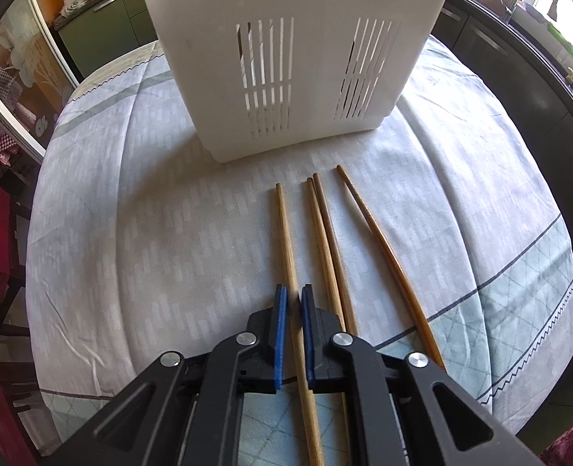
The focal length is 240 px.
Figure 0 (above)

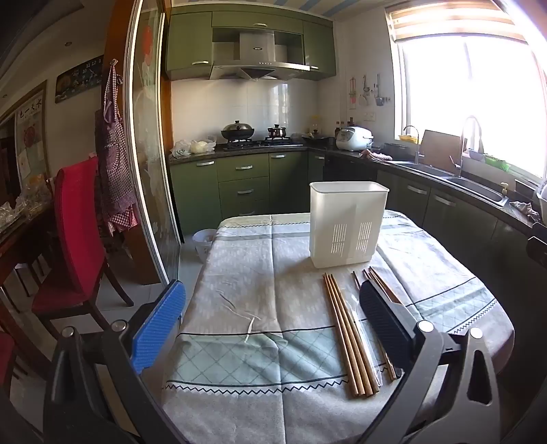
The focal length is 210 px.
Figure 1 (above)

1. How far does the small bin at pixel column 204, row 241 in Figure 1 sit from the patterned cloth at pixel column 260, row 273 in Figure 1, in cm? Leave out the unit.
134.5
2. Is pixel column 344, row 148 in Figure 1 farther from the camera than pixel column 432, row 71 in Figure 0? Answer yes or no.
Yes
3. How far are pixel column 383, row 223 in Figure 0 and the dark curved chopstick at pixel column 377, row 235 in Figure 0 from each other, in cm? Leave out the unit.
1.1
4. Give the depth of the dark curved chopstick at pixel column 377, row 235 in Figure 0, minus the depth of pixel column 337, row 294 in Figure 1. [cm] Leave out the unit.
-19.0
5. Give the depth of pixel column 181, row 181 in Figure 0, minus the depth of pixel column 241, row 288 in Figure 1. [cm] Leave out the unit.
-20.8
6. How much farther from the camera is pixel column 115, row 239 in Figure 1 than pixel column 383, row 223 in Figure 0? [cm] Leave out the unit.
143.0
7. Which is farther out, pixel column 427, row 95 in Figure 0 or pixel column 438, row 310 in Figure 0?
pixel column 427, row 95 in Figure 0
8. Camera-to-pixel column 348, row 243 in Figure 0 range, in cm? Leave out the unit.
13.9
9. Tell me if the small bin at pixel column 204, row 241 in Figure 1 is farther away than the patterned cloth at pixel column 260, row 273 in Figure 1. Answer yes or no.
Yes
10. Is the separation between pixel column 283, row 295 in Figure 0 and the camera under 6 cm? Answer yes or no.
No
